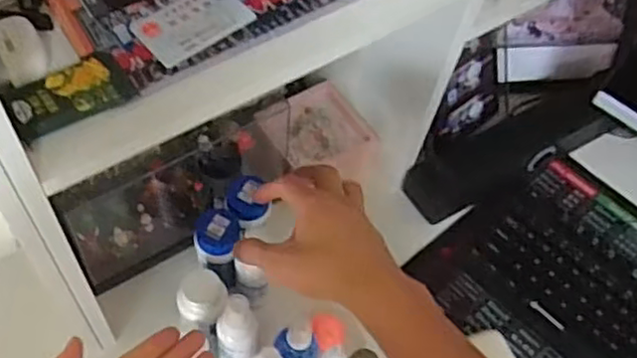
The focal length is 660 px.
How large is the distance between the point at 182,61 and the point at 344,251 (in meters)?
0.183

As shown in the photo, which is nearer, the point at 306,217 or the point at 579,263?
the point at 306,217

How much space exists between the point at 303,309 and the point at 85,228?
0.810 ft

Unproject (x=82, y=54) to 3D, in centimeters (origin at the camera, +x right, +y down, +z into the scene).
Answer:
(-18.0, -9.6, 48.1)

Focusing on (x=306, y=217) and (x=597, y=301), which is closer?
(x=306, y=217)

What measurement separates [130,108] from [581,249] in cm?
54.2

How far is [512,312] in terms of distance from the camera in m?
0.757

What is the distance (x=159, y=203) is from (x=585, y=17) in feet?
1.917

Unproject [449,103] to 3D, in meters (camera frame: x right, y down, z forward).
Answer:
(0.149, -0.090, 0.836)

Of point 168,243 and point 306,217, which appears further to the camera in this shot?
point 168,243

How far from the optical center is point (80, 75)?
1.499ft

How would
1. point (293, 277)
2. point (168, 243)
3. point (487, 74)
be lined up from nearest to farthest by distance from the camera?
1. point (293, 277)
2. point (168, 243)
3. point (487, 74)

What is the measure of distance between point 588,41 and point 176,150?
55.1 cm

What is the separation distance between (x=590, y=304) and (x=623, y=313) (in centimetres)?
3.1

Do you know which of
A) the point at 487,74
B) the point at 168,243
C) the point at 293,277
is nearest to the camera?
the point at 293,277

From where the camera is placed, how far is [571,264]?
0.776 m

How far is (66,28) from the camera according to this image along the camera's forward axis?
1.612 ft

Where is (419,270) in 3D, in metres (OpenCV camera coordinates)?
(0.110, 0.106, 0.796)

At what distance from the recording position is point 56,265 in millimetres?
500

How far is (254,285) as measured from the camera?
68.0 cm

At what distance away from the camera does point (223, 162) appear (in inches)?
28.62

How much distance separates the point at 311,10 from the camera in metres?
0.525

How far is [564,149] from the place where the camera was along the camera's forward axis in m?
0.874
